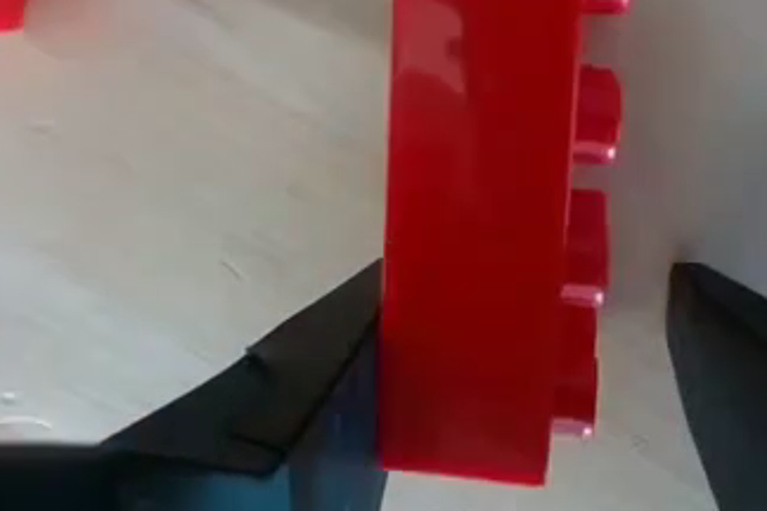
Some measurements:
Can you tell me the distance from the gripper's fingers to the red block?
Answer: About 0.036 meters straight-line.
